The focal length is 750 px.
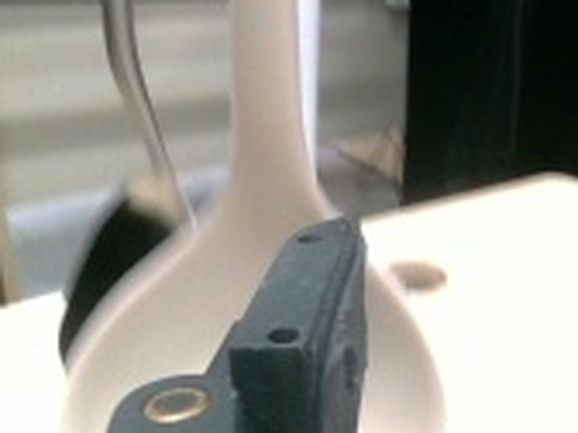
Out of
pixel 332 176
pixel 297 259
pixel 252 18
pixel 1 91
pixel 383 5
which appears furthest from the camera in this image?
pixel 332 176

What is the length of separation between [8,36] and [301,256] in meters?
1.387

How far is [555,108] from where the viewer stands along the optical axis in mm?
1455

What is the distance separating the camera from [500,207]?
24.16 inches

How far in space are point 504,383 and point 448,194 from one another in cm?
119.2

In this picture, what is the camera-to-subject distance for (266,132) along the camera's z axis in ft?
0.539

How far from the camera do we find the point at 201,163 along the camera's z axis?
5.451 feet

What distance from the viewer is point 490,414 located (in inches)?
14.90

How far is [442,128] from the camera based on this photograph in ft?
4.861

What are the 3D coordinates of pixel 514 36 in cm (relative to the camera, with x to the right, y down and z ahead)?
(42.6, -34.3, 136.1)

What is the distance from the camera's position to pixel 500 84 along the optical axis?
1.416 m

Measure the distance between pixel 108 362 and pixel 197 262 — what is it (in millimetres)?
29

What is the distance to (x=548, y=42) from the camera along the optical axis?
1.392 metres

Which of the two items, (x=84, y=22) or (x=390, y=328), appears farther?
(x=84, y=22)

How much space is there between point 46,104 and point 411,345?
1373mm

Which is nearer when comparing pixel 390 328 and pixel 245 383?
pixel 245 383

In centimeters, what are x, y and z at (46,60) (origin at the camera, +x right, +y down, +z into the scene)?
(-41.4, -27.5, 141.4)

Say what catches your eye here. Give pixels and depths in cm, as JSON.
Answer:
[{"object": "spoon", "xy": [266, 25], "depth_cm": 15.6}]
